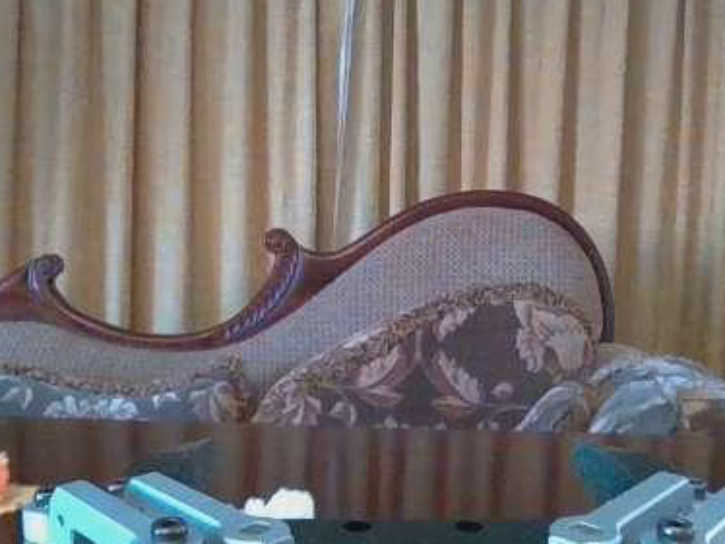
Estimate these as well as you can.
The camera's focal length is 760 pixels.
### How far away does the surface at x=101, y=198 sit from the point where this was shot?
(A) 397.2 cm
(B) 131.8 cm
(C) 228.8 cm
C

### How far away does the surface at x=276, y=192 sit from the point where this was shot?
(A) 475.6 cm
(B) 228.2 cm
B

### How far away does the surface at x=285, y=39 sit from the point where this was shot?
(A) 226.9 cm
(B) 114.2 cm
A

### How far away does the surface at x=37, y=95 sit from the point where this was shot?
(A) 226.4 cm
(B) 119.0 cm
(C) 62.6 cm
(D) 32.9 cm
A

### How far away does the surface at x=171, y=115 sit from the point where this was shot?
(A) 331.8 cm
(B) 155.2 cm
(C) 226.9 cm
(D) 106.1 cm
C

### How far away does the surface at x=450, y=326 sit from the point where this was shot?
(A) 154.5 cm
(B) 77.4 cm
A

